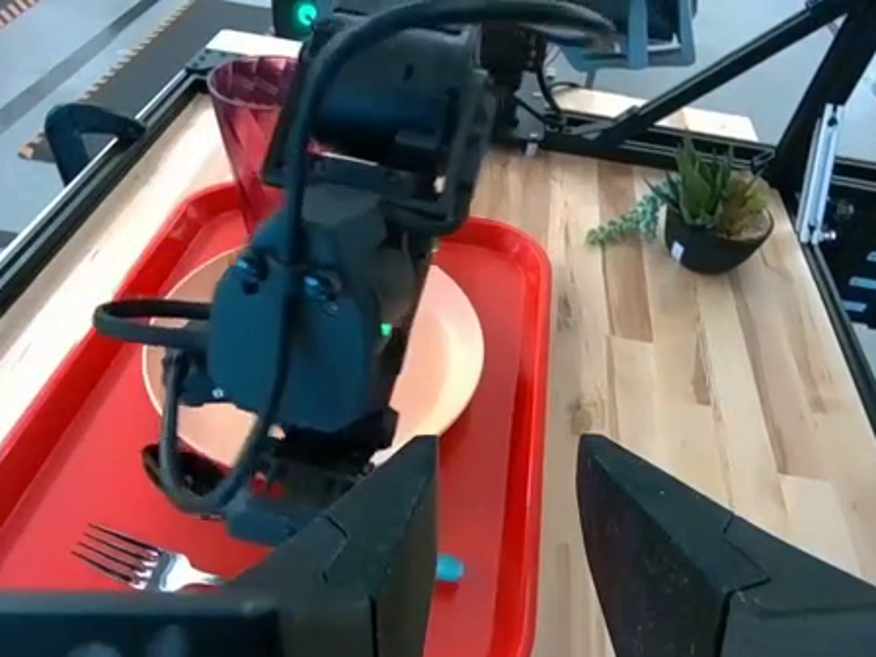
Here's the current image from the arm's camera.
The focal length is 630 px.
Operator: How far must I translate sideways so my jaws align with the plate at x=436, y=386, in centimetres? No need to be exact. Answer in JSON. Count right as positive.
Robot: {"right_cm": -3}
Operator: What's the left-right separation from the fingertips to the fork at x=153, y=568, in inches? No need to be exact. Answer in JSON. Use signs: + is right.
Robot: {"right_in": -8}
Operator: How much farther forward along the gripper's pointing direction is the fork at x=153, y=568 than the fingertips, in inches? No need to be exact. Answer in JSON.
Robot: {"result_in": 9}
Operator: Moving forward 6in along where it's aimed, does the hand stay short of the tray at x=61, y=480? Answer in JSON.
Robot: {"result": true}
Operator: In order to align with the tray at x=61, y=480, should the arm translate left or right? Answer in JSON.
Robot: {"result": "left"}
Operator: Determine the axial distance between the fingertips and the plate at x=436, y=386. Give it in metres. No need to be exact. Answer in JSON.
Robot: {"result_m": 0.36}
